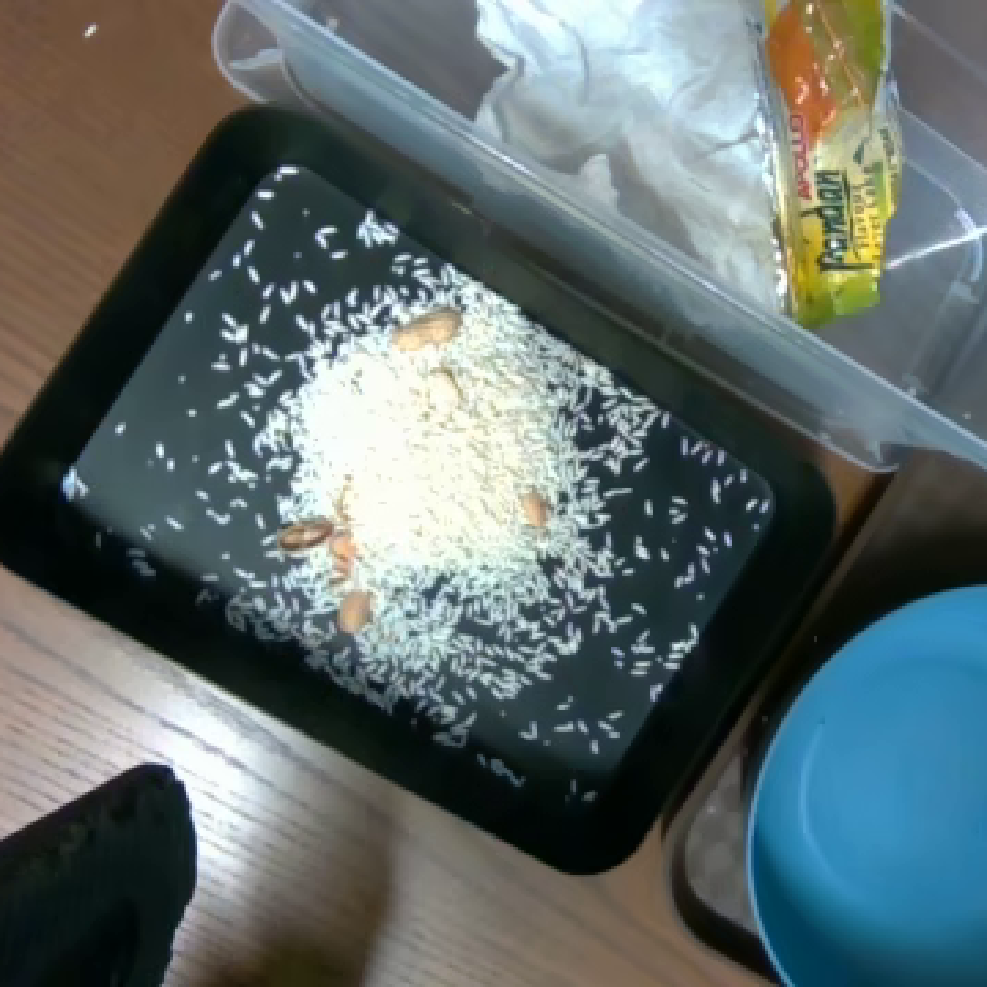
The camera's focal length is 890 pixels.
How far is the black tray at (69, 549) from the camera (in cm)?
35.4
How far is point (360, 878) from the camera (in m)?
0.370
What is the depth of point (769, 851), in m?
0.389
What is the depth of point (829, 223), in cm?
34.3
